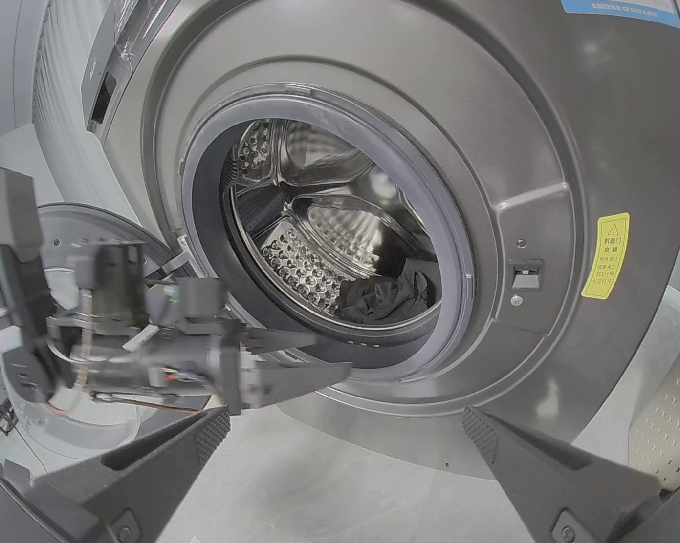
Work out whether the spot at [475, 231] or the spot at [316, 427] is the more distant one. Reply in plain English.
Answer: Looks like the spot at [316, 427].
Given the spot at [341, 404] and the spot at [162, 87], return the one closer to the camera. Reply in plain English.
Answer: The spot at [162, 87] is closest.
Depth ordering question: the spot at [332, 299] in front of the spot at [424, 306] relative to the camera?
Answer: no
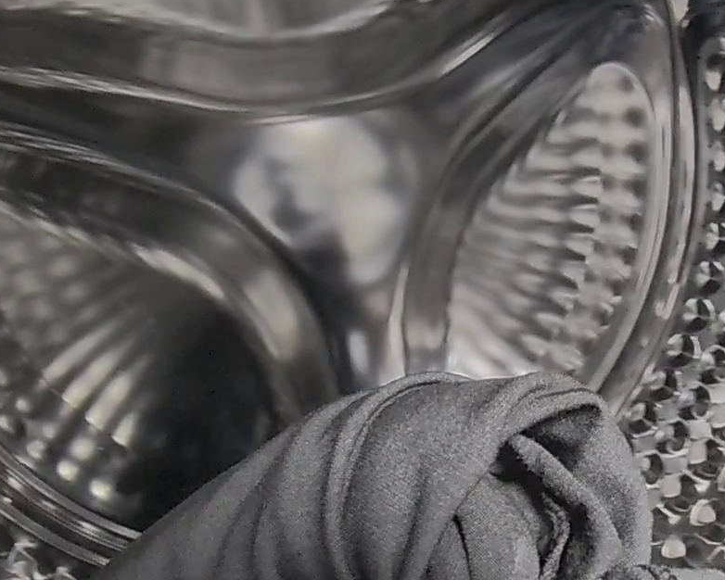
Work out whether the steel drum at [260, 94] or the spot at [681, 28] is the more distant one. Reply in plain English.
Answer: Looks like the spot at [681, 28].
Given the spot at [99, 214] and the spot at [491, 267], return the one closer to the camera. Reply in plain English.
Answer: The spot at [99, 214] is closest.
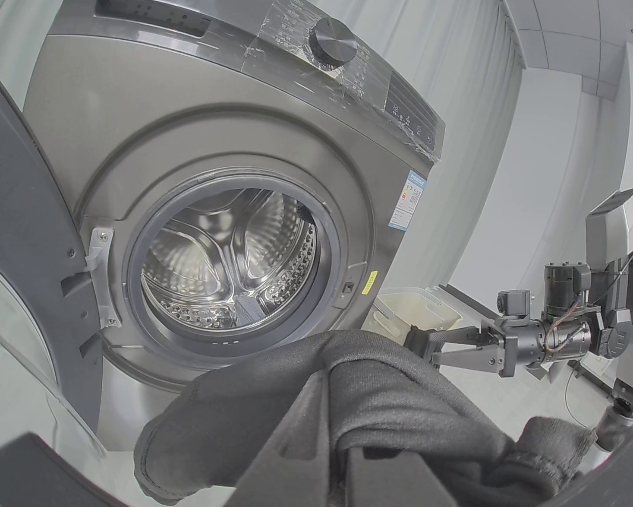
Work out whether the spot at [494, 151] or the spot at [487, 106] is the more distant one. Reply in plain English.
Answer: Looks like the spot at [494, 151].
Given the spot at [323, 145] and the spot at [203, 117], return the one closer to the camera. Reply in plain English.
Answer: The spot at [203, 117] is closest.
